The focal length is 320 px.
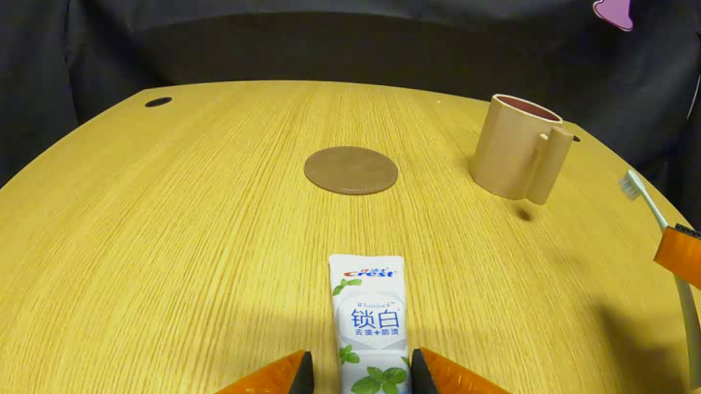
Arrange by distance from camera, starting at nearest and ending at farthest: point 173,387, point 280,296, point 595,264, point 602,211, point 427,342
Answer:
point 173,387
point 427,342
point 280,296
point 595,264
point 602,211

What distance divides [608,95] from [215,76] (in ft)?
3.120

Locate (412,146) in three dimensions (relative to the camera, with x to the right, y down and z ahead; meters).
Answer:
(0.078, -0.073, 0.382)

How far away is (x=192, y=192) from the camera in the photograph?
264 millimetres

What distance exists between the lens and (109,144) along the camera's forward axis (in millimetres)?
345

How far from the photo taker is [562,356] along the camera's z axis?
14.4cm

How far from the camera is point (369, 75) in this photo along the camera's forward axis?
0.607 meters

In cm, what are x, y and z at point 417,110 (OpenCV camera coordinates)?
(11.4, -17.1, 51.0)

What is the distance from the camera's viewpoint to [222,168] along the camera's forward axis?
30.2 centimetres

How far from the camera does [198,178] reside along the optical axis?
0.930ft

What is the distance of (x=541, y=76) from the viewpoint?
58.4 centimetres

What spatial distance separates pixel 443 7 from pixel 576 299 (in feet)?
2.030

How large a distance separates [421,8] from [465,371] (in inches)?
25.99

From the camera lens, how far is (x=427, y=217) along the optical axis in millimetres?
260

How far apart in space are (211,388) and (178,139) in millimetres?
344

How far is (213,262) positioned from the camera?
0.197 m

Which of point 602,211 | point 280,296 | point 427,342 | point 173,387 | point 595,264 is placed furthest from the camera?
point 602,211

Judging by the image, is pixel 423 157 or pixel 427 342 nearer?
pixel 427 342

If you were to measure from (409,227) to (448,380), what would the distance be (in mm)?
156

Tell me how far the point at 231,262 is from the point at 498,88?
0.686 metres

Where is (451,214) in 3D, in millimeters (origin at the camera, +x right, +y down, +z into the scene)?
(91, 16, 267)

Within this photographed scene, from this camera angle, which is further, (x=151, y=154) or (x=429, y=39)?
(x=429, y=39)

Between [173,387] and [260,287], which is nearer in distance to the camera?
[173,387]
